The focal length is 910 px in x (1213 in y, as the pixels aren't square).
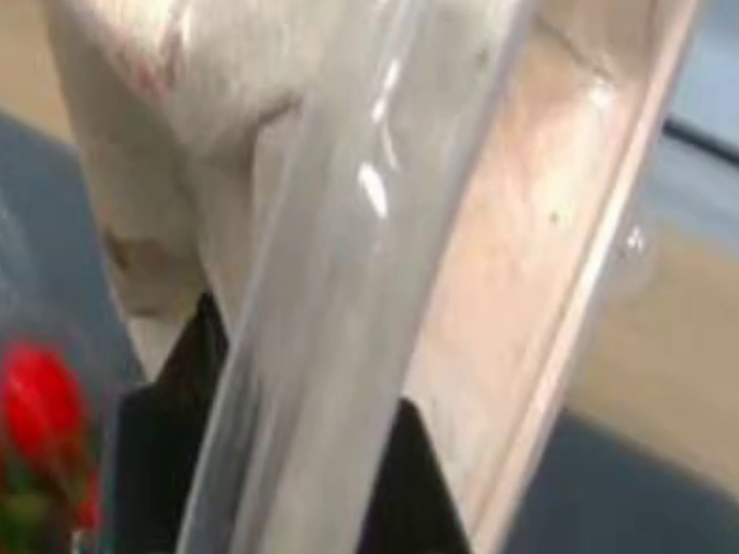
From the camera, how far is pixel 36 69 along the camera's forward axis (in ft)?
1.606

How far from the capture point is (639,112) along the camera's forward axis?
0.172m

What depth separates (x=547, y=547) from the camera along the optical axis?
1.197 feet

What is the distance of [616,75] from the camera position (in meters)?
0.173

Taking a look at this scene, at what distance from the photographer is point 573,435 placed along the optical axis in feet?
1.401

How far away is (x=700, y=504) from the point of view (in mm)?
428

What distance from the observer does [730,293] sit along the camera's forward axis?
616 mm

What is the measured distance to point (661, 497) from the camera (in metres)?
0.421

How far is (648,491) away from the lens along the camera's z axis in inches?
16.52
